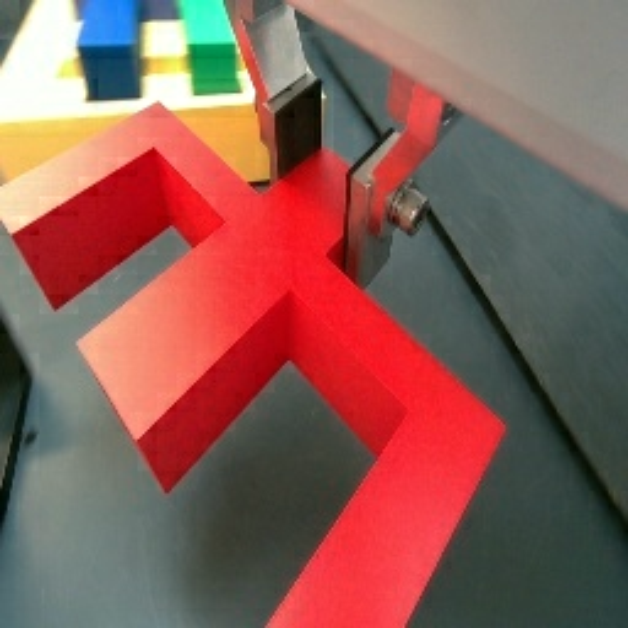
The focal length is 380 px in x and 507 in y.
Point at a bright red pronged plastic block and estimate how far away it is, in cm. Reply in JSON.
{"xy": [263, 285], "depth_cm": 12.2}
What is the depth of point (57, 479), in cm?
17.5
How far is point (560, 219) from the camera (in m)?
0.23
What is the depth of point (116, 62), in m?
0.26
